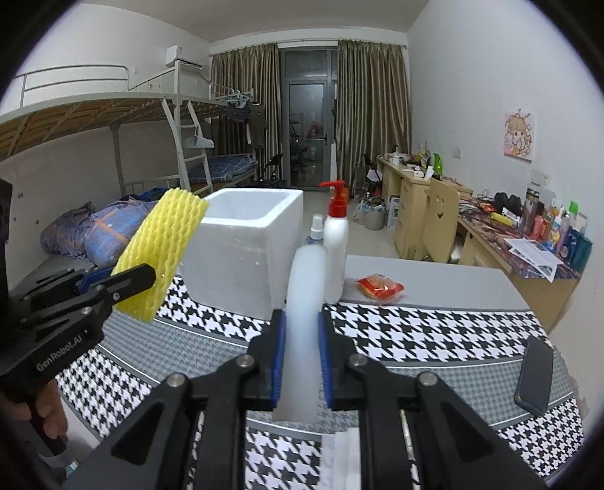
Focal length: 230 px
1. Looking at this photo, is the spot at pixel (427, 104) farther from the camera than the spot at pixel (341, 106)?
Nope
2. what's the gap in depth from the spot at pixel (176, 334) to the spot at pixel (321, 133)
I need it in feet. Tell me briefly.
My estimate is 10.4 feet.
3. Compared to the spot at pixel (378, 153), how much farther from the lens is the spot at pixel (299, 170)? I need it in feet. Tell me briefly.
Estimated 1.8 feet.
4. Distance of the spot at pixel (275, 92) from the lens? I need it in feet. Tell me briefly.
Around 10.0 feet.
